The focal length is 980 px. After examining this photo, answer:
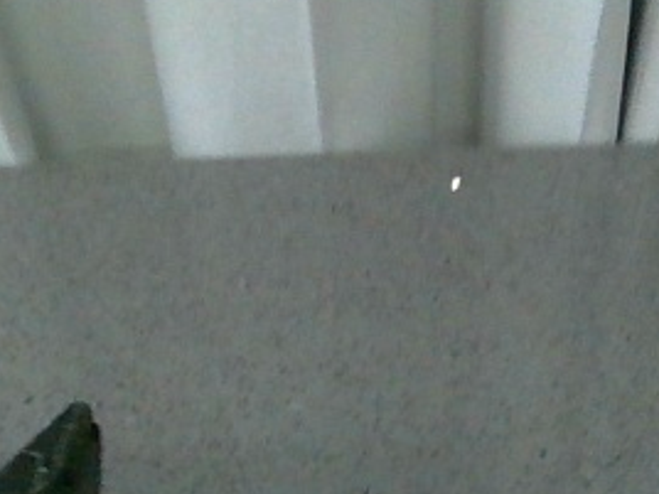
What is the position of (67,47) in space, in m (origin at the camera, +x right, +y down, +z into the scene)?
(-0.148, -0.113, 0.547)

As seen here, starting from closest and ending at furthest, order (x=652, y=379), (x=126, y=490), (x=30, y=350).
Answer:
(x=126, y=490)
(x=652, y=379)
(x=30, y=350)

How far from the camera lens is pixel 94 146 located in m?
0.589

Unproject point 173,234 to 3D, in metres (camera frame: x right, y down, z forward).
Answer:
(-0.081, -0.007, 0.509)

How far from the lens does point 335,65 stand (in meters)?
0.517

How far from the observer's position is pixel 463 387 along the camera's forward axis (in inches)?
16.49

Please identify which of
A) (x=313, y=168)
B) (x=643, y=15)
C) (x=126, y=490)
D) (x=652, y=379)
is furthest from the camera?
(x=313, y=168)

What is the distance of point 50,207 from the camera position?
53.5cm

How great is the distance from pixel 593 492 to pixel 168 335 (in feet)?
0.646

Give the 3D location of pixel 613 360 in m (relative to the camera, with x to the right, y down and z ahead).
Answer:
(0.123, 0.049, 0.427)

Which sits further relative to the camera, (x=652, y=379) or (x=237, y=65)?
(x=237, y=65)

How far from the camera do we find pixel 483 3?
516 millimetres

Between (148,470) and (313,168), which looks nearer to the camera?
(148,470)

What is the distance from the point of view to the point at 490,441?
0.394m

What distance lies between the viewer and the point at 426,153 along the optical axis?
56.0 centimetres

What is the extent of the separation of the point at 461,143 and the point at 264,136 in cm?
11.6

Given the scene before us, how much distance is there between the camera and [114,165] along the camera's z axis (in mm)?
564

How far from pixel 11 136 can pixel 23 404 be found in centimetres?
19.7

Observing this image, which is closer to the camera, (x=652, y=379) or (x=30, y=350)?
(x=652, y=379)

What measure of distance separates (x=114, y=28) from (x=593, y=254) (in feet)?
0.926

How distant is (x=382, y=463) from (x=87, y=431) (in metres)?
0.304

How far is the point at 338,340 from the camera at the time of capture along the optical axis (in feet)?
1.454

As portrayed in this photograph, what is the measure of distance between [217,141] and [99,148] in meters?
0.081
